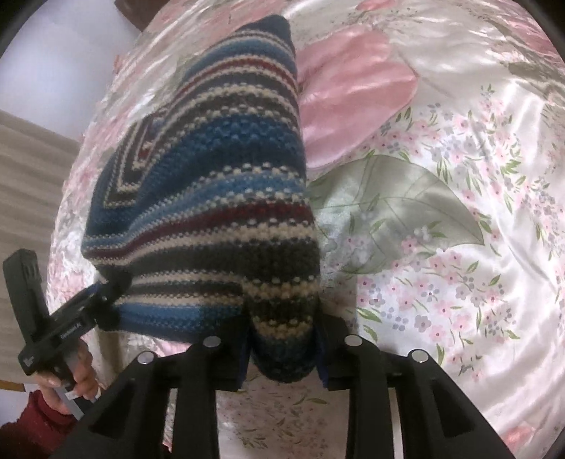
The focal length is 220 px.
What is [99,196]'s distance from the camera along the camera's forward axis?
7.27 inches

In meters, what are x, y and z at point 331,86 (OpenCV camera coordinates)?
(0.040, -0.120, 0.156)

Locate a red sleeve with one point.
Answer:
(34, 427)

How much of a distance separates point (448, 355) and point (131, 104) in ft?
2.620

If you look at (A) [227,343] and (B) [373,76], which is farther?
(B) [373,76]

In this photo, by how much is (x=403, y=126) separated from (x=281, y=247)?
122mm

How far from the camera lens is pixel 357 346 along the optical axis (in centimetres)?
6.9

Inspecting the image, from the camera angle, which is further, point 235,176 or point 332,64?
point 332,64

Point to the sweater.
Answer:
(216, 198)

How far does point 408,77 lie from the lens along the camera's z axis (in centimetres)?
13.0

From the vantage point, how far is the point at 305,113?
160 mm

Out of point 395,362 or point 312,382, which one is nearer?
point 395,362

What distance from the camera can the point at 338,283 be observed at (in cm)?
12.8

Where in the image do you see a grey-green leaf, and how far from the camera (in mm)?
[398, 209], 121 mm

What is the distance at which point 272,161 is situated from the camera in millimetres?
98

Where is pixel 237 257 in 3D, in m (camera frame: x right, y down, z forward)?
(-0.020, 0.012, 0.095)

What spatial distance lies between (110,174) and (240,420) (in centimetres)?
27.9

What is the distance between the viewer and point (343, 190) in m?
0.138

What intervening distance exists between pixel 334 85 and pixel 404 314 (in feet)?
0.579

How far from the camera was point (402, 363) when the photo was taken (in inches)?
2.49
